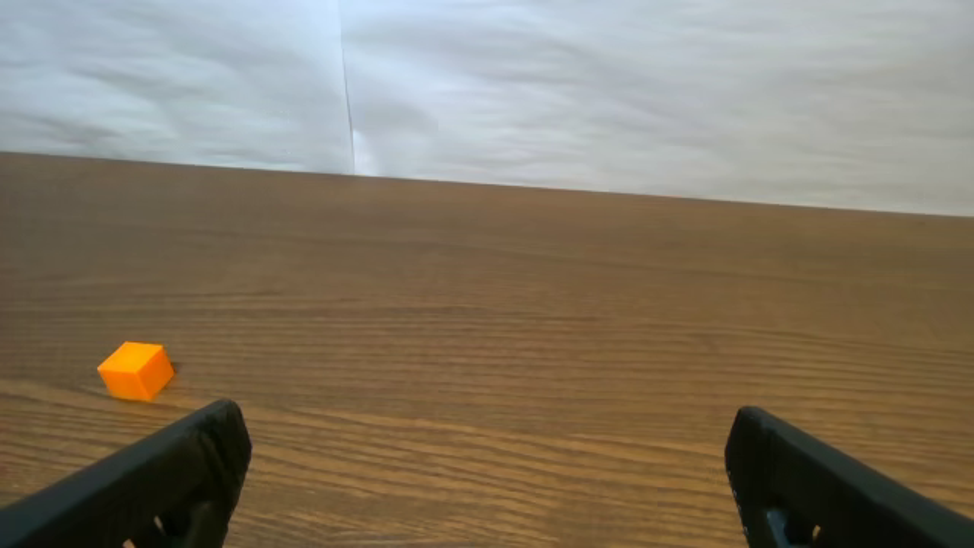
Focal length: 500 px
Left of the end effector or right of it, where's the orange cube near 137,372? Left
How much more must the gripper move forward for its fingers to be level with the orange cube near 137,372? About 6.6 in
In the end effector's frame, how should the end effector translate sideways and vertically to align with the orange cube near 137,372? 8.7 in to the left; 4.9 in down
